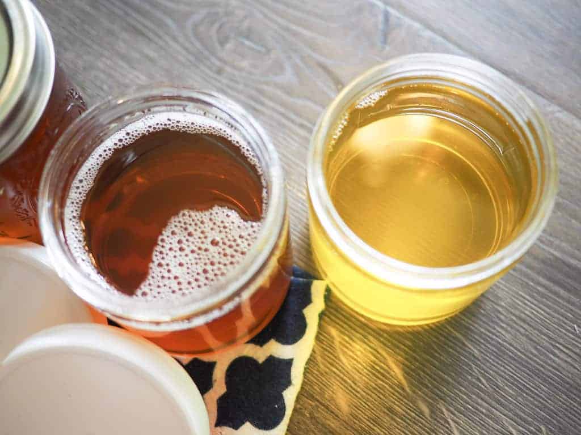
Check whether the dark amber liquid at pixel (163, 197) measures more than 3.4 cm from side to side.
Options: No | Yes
Yes
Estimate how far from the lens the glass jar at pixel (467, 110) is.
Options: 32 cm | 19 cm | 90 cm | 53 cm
32 cm
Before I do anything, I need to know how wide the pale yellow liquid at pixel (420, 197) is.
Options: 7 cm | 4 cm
7 cm
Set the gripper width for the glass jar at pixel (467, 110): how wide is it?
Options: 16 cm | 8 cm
8 cm
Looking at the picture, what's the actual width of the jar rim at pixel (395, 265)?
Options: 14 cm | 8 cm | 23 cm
8 cm
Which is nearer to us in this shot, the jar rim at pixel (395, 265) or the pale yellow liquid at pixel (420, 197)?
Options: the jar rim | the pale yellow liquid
the jar rim
